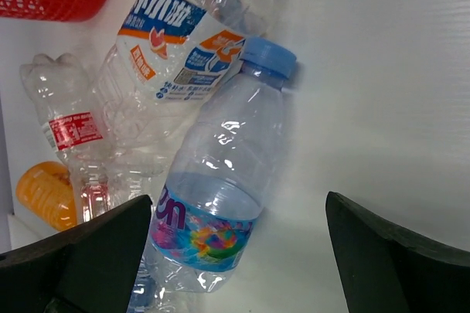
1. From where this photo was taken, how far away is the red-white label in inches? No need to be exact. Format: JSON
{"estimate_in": 12}
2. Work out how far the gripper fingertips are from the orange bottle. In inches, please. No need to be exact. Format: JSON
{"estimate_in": 11}
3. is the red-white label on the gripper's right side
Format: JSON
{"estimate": false}
